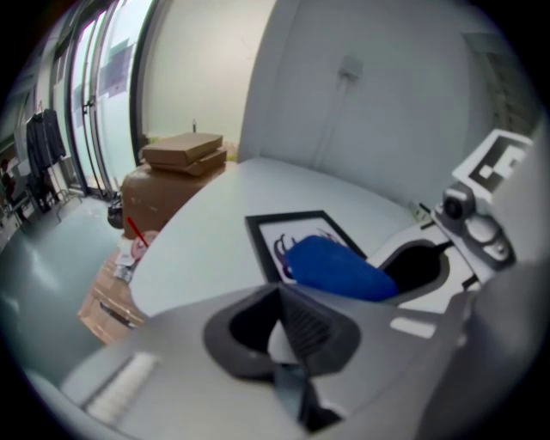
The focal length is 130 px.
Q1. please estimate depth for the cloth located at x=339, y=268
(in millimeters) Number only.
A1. 84

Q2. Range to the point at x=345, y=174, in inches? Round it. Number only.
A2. 22

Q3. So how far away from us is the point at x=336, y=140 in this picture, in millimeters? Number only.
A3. 487

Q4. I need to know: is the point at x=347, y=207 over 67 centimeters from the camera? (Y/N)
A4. N

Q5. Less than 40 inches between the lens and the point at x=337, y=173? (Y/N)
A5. Y

